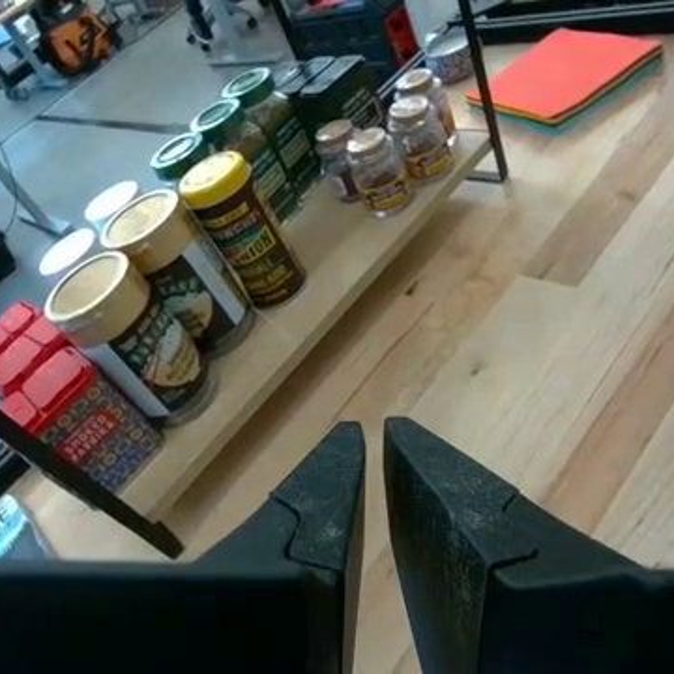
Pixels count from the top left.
**Question:** Considering only the image's vertical axis, to reach the green-lidded jar near [227, 131], which way does the red boxy tin near [66, 405] need to move? Return JSON.
**Answer:** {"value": "up"}

**Question:** Is the tan-lidded jar near [103, 307] positioned on the right or on the left of the green-lidded jar near [227, 131], as seen in the image? Return JSON.
**Answer:** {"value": "left"}

**Question:** The red boxy tin near [66, 405] is where the green-lidded jar near [227, 131] has to end up. Which way does it move, left or right? Return JSON.
**Answer:** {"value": "left"}

**Question:** In terms of width, is the tan-lidded jar near [103, 307] smaller than 1 inch? Return JSON.
**Answer:** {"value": false}

**Question:** which way does the green-lidded jar near [227, 131] move in the image to get to the tan-lidded jar near [103, 307], up or down? Return JSON.
**Answer:** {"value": "down"}

